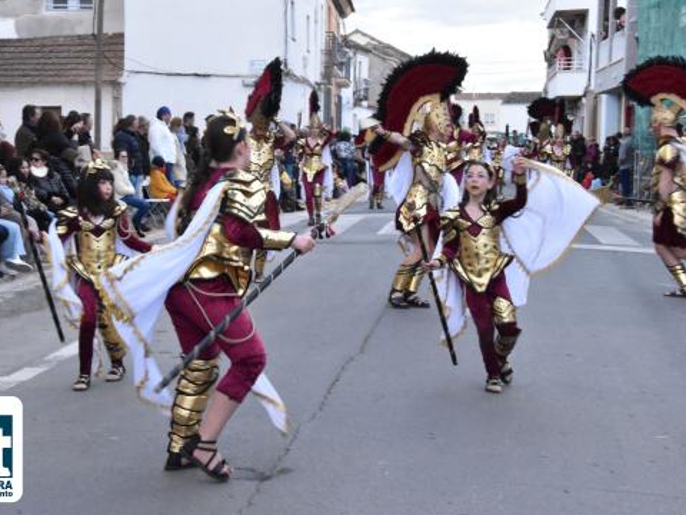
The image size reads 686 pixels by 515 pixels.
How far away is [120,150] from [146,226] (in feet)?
4.51

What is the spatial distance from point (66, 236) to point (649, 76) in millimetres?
6500

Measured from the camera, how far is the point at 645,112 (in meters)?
25.7

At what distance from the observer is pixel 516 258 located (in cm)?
699

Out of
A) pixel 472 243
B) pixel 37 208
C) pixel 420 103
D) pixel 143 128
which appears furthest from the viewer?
pixel 143 128

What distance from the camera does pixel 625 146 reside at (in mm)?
26956

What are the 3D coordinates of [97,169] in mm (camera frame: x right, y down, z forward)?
(-1628, -584, 6929)

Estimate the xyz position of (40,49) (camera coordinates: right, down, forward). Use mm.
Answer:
(-10341, -7115, 35598)

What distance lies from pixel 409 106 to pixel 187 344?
4.87 metres

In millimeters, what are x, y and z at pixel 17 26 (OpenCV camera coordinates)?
(-12518, -8888, 40030)

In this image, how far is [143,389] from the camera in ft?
16.9

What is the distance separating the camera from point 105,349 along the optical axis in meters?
8.02

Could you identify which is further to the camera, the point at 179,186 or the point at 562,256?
the point at 179,186

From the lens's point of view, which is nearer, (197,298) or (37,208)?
(197,298)

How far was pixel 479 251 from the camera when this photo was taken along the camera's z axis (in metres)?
6.76

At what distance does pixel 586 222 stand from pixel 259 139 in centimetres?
526

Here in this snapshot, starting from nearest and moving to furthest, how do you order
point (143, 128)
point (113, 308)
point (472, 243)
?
1. point (113, 308)
2. point (472, 243)
3. point (143, 128)

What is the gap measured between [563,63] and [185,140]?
39882 mm

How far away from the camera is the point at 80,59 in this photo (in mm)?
34737

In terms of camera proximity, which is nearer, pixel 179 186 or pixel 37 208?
pixel 37 208

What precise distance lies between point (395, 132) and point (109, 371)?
143 inches

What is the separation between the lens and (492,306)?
669 centimetres

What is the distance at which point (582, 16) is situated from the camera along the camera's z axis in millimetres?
56946
